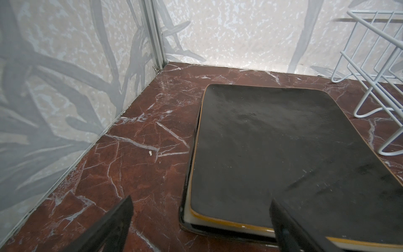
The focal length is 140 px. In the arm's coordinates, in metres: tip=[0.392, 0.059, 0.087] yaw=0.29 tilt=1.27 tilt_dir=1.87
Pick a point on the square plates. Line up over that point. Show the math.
Square plates: pixel (272, 152)
Going straight down, the gripper lands at: (201, 225)
Offset right in the picture ~ 0.084 m
Offset up in the picture ~ 0.062 m
Picture right, in the arm's axes = (cos(yaw), sin(yaw)) = (cos(0.29), sin(0.29)) = (0.958, 0.286)
Picture up, in the arm's axes = (-sin(yaw), cos(yaw)) = (-0.286, 0.958)
Move = offset right * picture right + offset up * picture up = 0.084 * (0.958, 0.286) + 0.062 * (-0.286, 0.958) = (0.063, 0.083) m
New position = tip + move = (0.392, 0.059) + (0.063, 0.083) = (0.455, 0.142) m
Distance to move = sqrt(0.063**2 + 0.083**2) = 0.104 m
Lined up to begin with (within 0.02 m)? 0.104 >= 0.02, so no
